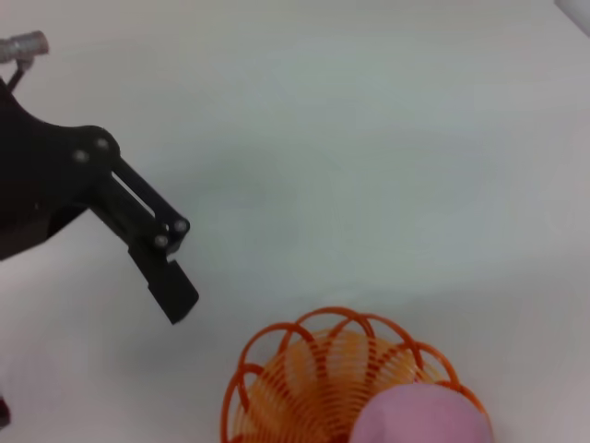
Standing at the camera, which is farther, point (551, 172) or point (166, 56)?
point (166, 56)

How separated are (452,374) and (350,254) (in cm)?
9.8

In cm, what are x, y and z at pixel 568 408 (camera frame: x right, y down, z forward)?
(13.3, 9.3, 28.2)

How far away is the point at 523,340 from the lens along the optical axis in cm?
30.5

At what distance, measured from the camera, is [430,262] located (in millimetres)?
338

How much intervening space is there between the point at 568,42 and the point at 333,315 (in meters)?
0.32

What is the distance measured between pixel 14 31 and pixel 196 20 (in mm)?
164

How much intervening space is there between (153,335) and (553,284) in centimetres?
23.0

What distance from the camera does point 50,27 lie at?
1.671ft

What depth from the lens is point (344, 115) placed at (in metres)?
0.42

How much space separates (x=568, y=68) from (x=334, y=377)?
0.33 meters

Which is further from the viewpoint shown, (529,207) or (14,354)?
(529,207)

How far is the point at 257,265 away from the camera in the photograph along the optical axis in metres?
0.34

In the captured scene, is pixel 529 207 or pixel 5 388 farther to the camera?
pixel 529 207

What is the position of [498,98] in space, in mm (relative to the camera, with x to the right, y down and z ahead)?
(150, -94, 427)

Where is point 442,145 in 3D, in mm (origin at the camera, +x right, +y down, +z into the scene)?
(100, -55, 398)

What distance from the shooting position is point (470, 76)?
444 millimetres

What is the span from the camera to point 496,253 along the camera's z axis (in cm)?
34.0

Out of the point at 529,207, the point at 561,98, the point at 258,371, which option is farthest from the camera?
the point at 561,98

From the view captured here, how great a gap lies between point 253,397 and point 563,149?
275mm

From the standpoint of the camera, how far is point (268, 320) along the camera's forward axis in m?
0.32

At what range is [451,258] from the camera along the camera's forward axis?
33.9 centimetres

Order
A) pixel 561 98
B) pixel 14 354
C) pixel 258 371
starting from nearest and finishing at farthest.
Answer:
pixel 258 371 → pixel 14 354 → pixel 561 98
